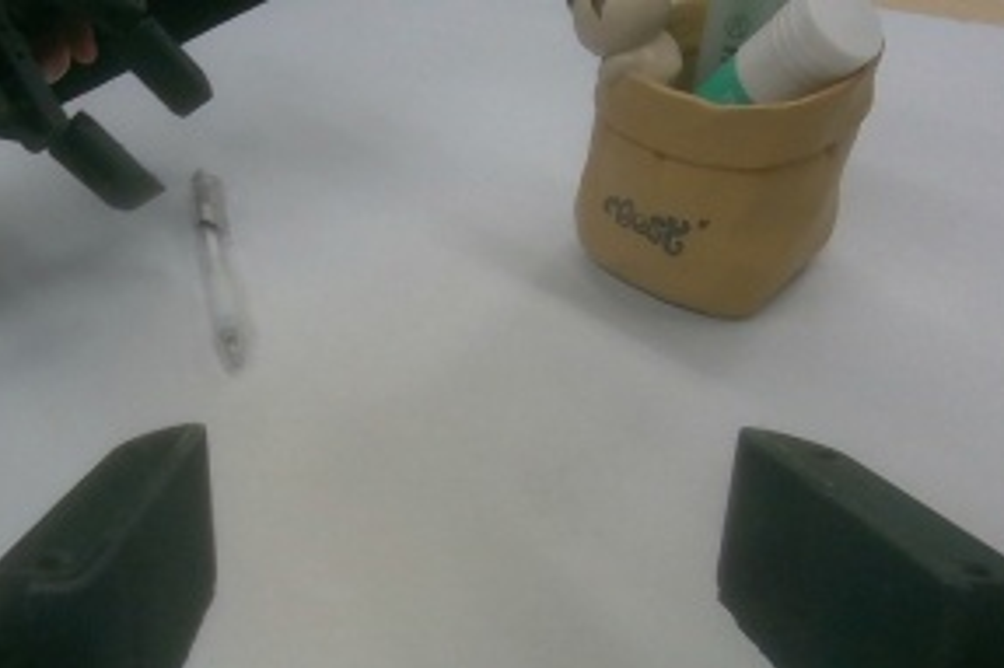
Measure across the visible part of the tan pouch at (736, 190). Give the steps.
Physical size ≈ 7.9 cm
Edge pixels: (578, 190), (837, 190)
Size in pixels = 837 - 578 = 259 px
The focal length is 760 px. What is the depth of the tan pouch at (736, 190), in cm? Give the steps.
Distance from the camera = focal length × physical size / size in pixels = 760 × 7.9 / 259 = 23.2 cm
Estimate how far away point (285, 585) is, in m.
0.22
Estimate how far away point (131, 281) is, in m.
0.34
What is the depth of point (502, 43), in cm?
42.4
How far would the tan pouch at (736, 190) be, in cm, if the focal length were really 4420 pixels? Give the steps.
Distance from the camera = focal length × physical size / size in pixels = 4420 × 7.9 / 259 = 134.8 cm
